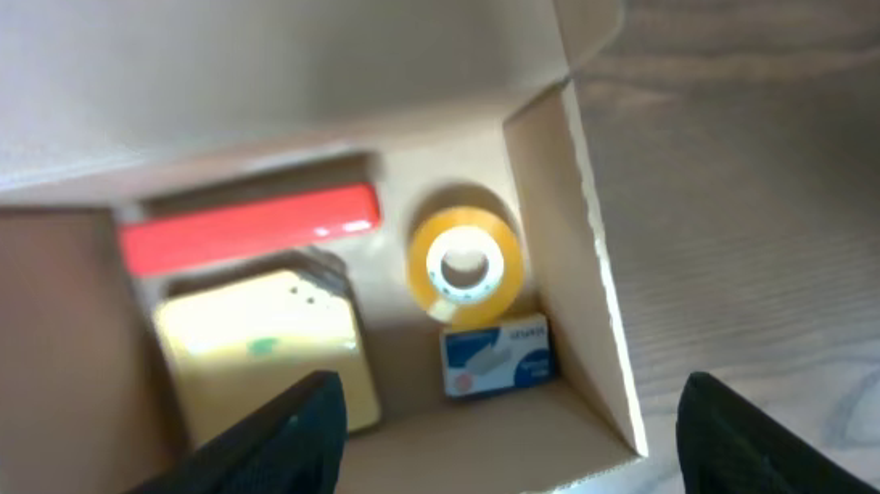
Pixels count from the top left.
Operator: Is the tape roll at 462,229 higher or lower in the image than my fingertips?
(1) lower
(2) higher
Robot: 2
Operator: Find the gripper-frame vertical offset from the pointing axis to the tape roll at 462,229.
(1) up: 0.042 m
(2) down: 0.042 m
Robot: 2
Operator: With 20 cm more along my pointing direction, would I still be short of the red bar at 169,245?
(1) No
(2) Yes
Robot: 1
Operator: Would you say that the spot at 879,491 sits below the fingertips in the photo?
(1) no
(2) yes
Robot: 2
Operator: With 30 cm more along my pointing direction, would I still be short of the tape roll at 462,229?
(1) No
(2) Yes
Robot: 1
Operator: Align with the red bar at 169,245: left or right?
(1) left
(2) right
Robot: 1
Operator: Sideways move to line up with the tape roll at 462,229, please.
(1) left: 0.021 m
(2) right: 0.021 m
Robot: 1
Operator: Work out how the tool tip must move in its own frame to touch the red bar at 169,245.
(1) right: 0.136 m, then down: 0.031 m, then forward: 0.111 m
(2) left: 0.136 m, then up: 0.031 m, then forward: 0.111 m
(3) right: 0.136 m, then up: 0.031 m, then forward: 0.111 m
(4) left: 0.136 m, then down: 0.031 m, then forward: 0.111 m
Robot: 4
